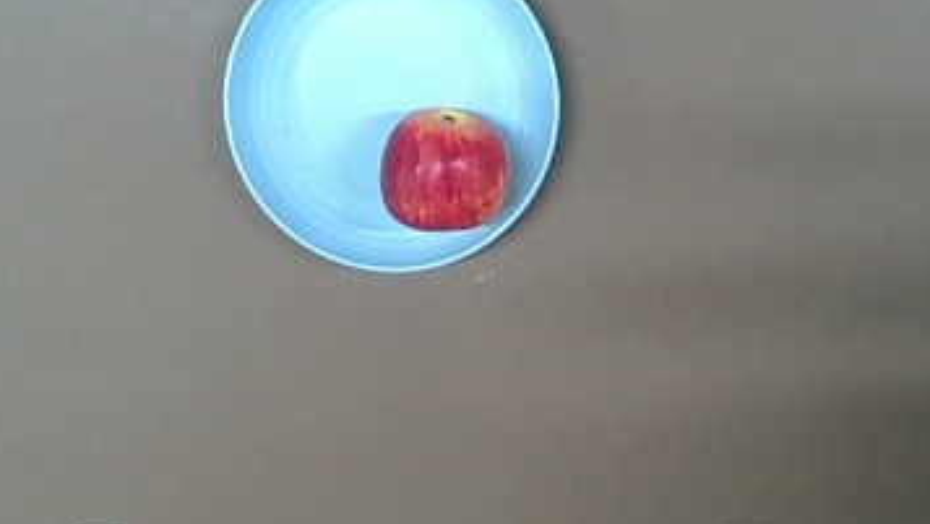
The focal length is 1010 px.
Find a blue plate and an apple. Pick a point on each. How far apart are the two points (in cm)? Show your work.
Blue plate: pixel (334, 74), depth: about 61.2 cm
Apple: pixel (446, 170), depth: about 55.8 cm
Difference across the image: about 9.3 cm
Depth difference = 61.2 - 55.8 = 5.4 cm
Straight-line distance = sqrt(difference across the image^2 + depth difference^2) = sqrt(9.3^2 + 5.4^2) = 10.8 cm
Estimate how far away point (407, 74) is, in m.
0.609
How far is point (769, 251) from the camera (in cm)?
62.2
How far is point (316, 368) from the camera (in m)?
0.652
